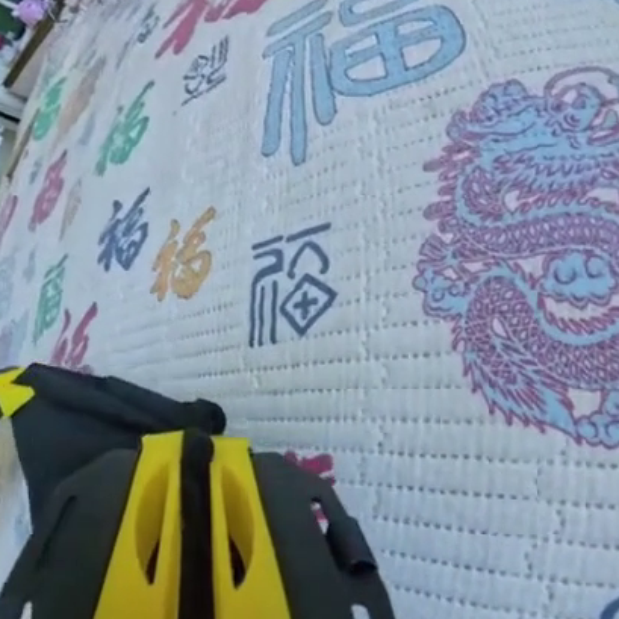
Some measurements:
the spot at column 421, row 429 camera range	16.7 cm
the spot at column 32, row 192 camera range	64.4 cm
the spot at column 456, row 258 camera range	18.4 cm
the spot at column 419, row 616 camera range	13.7 cm
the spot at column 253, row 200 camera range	26.9 cm
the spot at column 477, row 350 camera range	16.6 cm
